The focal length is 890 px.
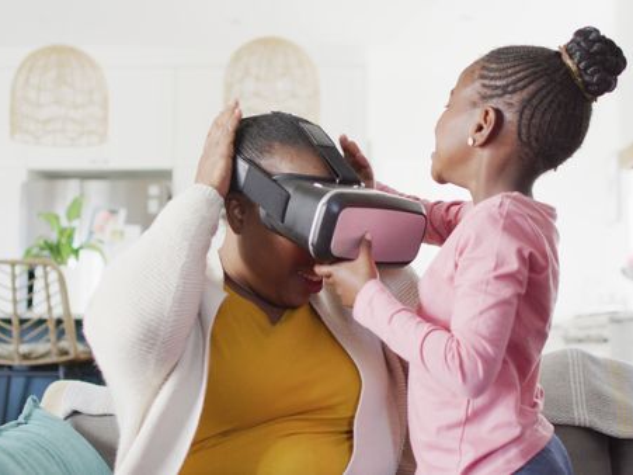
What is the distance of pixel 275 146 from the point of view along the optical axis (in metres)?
1.03

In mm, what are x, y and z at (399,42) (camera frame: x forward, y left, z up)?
(5422, -503, 1181)

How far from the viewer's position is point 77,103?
5.08 m

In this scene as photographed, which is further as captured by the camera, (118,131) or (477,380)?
(118,131)

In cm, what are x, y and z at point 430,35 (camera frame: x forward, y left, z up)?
(529, -67, 119)

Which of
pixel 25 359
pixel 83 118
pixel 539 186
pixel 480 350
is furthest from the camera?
pixel 539 186

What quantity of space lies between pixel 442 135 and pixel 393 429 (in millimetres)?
366

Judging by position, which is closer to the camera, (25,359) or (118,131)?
(25,359)

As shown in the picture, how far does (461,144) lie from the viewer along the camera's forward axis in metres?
0.99

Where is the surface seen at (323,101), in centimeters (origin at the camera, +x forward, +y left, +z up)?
(542, -4, 82)

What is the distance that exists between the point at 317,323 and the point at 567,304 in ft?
16.4

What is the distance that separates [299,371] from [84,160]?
4599 mm

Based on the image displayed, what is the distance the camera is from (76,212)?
14.7 ft

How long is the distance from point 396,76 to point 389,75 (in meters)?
0.05

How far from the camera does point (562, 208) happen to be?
585 centimetres

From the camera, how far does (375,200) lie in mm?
900

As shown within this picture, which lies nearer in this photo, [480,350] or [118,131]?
[480,350]

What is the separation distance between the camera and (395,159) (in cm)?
594

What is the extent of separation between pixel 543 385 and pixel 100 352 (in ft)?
2.21

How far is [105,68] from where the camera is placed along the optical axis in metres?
5.50

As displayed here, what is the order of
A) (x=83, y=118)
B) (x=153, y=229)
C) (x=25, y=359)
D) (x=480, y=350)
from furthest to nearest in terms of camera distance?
(x=83, y=118), (x=25, y=359), (x=153, y=229), (x=480, y=350)

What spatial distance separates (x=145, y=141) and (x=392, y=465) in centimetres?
457

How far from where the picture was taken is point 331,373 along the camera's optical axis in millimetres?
1087
